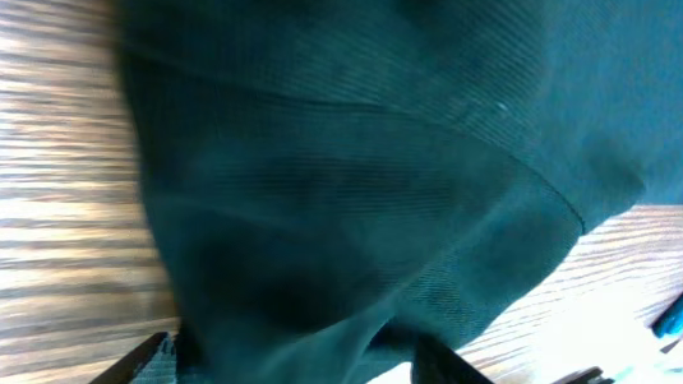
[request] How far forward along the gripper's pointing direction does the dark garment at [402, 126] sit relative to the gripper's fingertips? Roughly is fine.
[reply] Approx. 2cm
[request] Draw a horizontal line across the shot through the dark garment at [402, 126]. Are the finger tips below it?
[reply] Yes
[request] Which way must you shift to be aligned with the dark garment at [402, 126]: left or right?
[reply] Right
